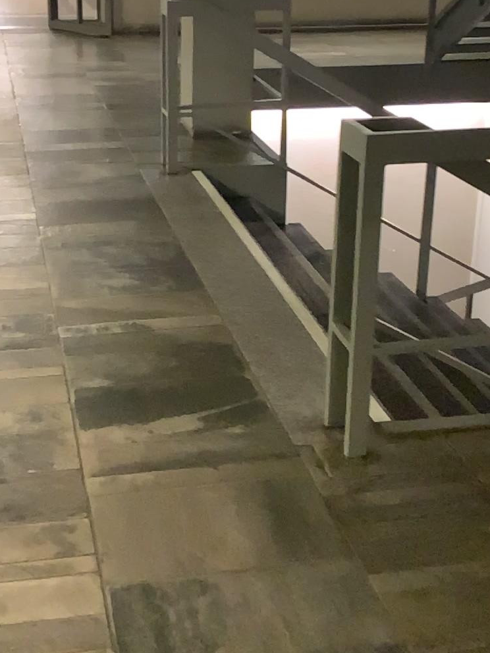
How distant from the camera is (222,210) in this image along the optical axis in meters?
4.87

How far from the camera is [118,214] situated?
4.70 meters

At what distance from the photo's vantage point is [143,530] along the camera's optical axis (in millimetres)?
2558

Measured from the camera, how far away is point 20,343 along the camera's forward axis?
11.3ft

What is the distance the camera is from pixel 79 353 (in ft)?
11.2

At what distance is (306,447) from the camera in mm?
2946

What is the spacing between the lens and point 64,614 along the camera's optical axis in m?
2.26

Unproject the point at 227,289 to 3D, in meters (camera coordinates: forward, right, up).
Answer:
(3.95, -0.07, 0.14)

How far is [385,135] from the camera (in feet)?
8.72

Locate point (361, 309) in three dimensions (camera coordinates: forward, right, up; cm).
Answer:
(275, 30, 5)

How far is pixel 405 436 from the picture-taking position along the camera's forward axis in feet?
9.75

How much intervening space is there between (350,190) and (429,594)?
98 centimetres

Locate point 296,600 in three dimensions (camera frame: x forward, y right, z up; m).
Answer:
(2.34, 0.11, -0.58)
